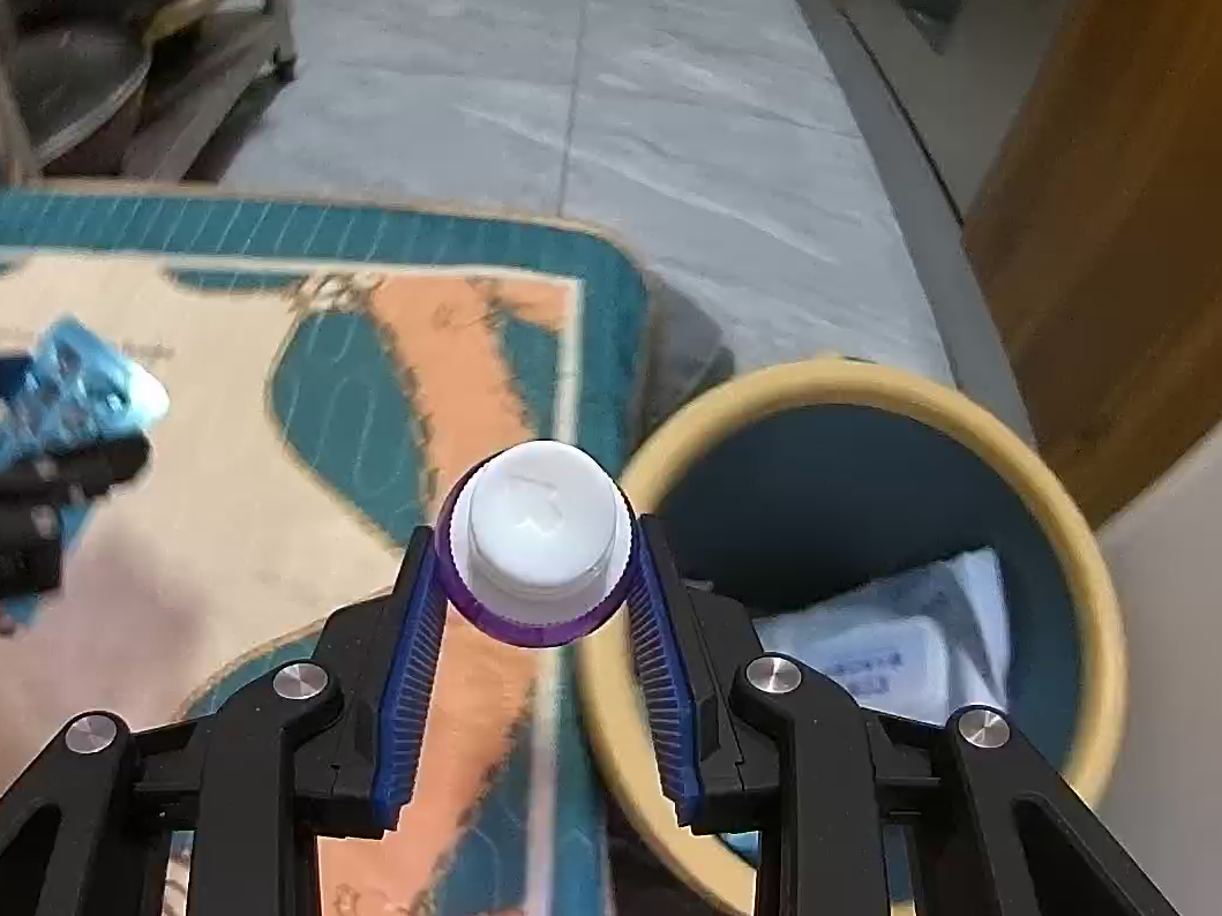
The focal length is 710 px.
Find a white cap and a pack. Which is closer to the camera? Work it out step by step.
White cap: at (540, 543), depth ≈ 10.3 cm
Pack: at (79, 381), depth ≈ 20.4 cm
Comparison: 10.3 < 20.4
Closer to the camera: white cap
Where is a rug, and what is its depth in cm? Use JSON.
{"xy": [263, 532], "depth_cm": 27.9}
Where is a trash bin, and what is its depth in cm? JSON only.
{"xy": [1081, 567], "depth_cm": 26.0}
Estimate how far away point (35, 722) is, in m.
0.210
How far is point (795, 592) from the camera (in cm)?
42.7
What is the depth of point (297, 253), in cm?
37.5
